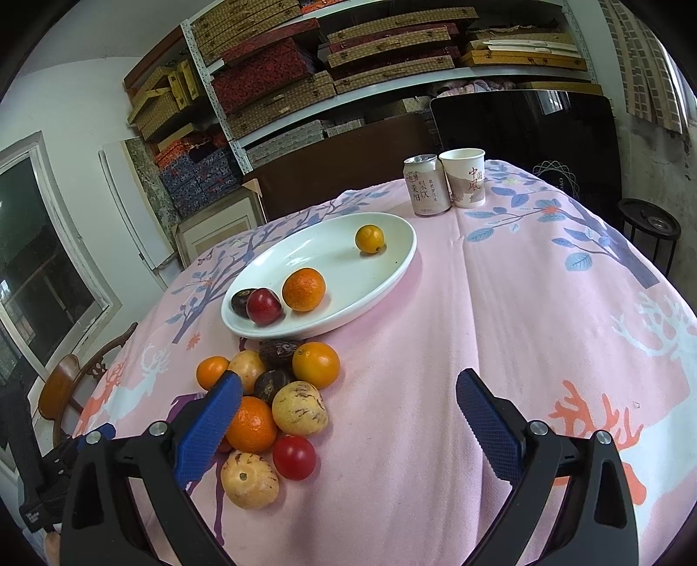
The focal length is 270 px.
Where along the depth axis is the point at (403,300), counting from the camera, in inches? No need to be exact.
About 10 inches.
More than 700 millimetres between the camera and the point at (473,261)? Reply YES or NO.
NO
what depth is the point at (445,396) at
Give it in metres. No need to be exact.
It's roughly 0.17 metres from the lens.
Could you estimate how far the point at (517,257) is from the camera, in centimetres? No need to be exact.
I'd say 24 centimetres.
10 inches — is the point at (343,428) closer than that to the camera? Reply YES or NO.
YES
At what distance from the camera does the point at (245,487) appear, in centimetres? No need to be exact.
The camera is 13 centimetres from the point at (245,487).
